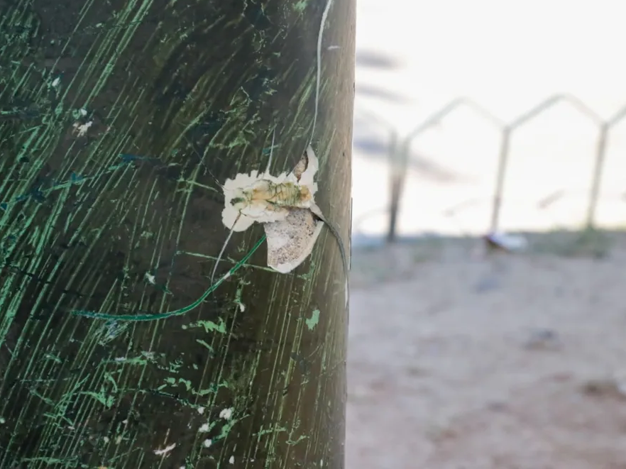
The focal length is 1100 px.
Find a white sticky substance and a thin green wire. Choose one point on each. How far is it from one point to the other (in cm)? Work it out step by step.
White sticky substance: pixel (275, 216), depth ≈ 45.1 cm
Thin green wire: pixel (172, 313), depth ≈ 43.8 cm
Gap in the image plane ≈ 5.6 cm
Depth gap = 45.1 - 43.8 = 1.3 cm
Total distance = sqrt(gap in the image plane^2 + depth gap^2) = sqrt(5.6^2 + 1.3^2) = 5.7 cm
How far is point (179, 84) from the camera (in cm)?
42.3
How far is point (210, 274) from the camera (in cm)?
44.1
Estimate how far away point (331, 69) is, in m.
0.460
